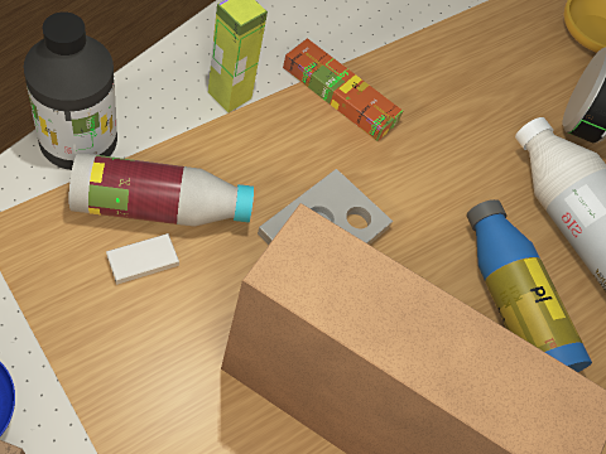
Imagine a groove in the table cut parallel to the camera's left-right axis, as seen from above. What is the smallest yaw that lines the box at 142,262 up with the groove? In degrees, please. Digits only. 24
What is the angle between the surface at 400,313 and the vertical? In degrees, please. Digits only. 90
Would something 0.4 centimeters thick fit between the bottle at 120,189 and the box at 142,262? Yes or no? yes
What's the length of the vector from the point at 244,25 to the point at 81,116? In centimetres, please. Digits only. 14.6
